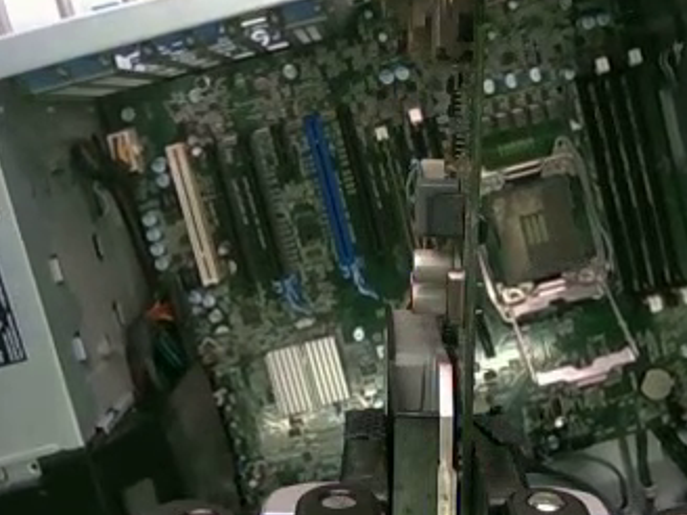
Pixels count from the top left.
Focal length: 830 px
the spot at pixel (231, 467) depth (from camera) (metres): 0.520
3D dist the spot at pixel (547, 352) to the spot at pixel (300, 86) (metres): 0.223
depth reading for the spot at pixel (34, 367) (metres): 0.372
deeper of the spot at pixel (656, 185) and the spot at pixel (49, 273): spot at pixel (656, 185)
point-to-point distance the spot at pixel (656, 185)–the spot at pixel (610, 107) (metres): 0.056
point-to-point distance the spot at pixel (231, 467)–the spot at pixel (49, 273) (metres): 0.195
